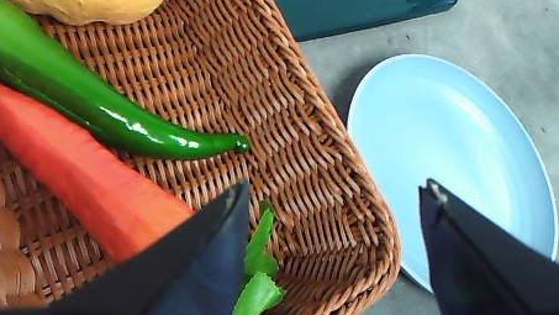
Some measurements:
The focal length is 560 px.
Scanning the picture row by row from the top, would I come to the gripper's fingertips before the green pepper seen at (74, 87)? No.
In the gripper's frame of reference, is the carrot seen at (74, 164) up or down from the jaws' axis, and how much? Go 5.6 cm down.
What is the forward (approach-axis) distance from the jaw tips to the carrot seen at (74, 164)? 12.0 cm in the pointing direction.
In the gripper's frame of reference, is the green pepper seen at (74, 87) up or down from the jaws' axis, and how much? Move 2.8 cm down.
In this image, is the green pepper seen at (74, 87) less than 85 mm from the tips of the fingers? No.
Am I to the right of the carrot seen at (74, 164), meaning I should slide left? Yes.
